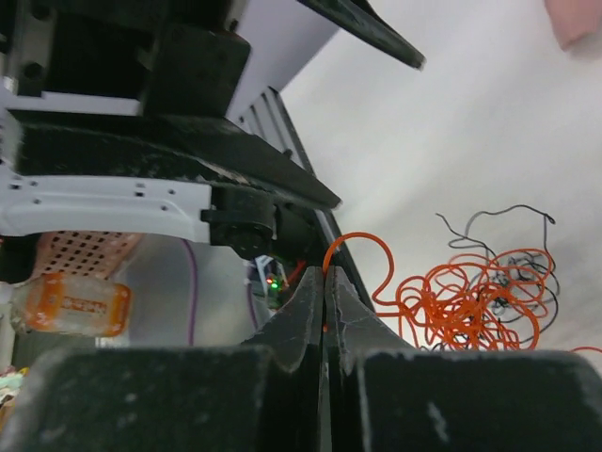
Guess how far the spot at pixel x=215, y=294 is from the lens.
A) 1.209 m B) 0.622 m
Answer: B) 0.622 m
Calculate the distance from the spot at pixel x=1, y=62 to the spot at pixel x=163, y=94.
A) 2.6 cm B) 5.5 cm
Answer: B) 5.5 cm
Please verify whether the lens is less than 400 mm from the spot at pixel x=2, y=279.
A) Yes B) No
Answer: B) No
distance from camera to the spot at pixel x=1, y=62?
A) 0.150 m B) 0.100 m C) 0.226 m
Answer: A) 0.150 m
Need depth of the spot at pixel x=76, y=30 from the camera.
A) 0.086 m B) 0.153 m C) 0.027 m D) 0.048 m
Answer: B) 0.153 m
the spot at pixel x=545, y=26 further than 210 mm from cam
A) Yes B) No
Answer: A) Yes
